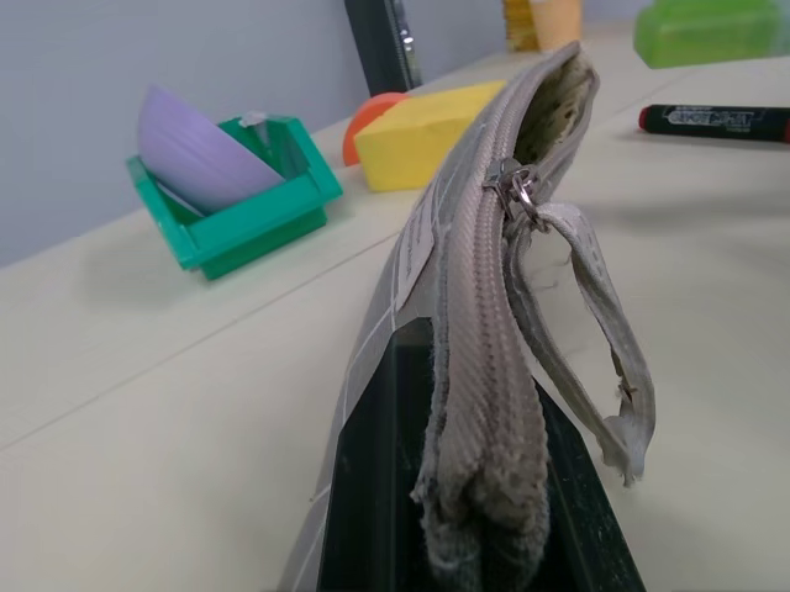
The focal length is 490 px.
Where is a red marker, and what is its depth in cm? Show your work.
Pixel: (722, 120)
Edge pixels: (713, 137), (714, 106)
Size in the image = √((714 − 713)² + (137 − 106)²) = 31 px
True size ≈ 1.9 cm
Depth = focal length × true size ÷ size in the image = 490 × 1.9 ÷ 31 = 30.0 cm
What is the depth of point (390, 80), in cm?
102.2
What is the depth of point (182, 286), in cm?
35.2
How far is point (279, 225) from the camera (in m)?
0.34
